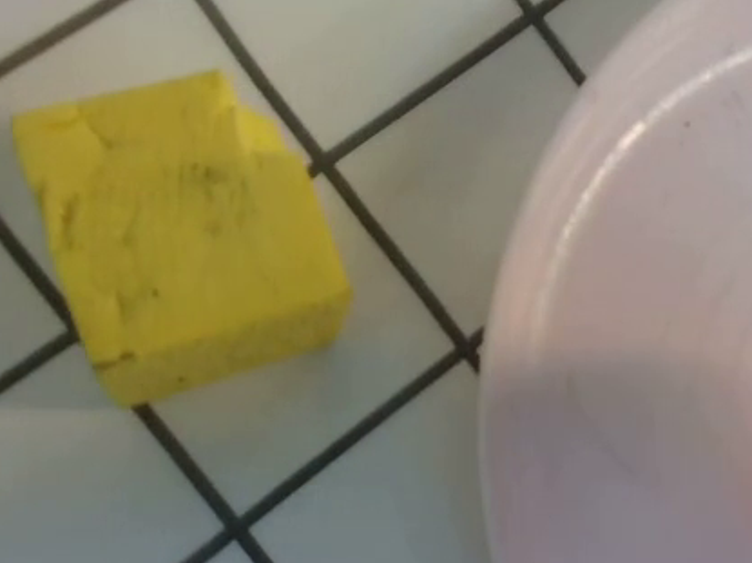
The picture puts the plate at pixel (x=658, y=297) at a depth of 193 millimetres.
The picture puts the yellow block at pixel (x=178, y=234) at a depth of 152 millimetres.
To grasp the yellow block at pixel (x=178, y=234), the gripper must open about 36 millimetres.
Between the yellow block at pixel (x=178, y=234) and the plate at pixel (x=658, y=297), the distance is 84 millimetres.
